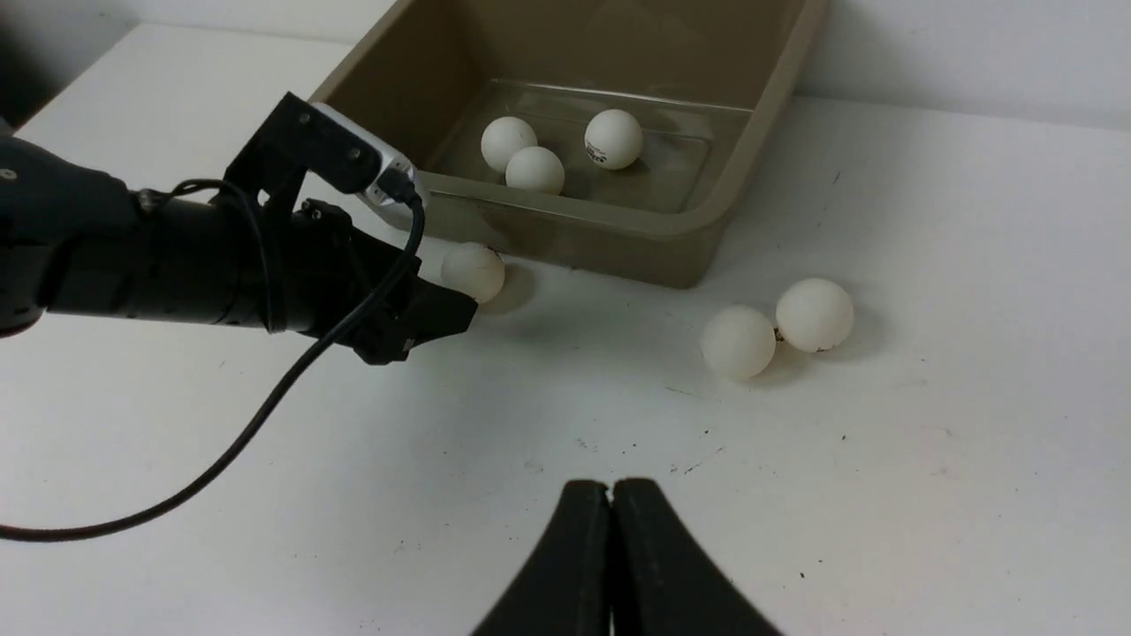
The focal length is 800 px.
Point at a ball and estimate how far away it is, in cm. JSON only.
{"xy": [815, 306], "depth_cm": 42.3}
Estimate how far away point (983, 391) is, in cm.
41.4
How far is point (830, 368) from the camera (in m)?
0.440
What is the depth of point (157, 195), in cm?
33.5
